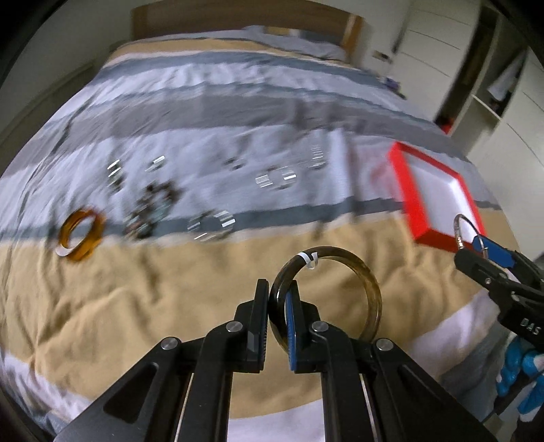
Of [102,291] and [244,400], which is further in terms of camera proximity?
[102,291]

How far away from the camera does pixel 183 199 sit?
0.734ft

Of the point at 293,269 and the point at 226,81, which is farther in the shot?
the point at 226,81

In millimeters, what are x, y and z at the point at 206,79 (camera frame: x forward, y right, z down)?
(462, -200, -438)

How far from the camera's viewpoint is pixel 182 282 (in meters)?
0.170

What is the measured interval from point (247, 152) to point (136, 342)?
0.873ft

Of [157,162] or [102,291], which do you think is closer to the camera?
[102,291]

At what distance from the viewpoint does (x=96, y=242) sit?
0.170 meters

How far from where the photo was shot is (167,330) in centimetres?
14.0

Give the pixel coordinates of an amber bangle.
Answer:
(80, 238)

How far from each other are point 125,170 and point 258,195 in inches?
7.87

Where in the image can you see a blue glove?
(510, 366)

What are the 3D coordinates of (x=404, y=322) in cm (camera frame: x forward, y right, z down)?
(17.5, 13.5, 9.5)

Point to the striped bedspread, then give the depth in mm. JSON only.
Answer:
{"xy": [143, 306], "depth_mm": 148}

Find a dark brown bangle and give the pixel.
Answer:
(369, 289)

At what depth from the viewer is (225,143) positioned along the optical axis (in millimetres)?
285

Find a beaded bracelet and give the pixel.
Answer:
(151,211)

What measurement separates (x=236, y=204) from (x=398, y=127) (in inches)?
20.77

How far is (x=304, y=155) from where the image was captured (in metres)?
0.301

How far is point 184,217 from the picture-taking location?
0.693 ft

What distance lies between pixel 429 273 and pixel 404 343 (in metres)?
0.112

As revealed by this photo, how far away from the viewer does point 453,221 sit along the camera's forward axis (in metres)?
0.298
